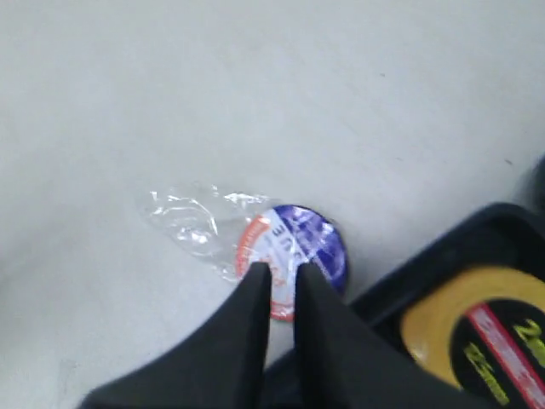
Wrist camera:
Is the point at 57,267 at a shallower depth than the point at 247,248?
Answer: No.
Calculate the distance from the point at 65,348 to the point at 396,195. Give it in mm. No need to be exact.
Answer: 193 mm.
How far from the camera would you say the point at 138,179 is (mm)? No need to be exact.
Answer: 237 mm.
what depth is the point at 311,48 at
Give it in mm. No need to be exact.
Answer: 228 mm.
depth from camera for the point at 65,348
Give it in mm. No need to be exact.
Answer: 229 mm.
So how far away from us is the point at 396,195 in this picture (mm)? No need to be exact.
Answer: 206 mm.
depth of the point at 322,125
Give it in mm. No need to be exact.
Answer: 220 mm.
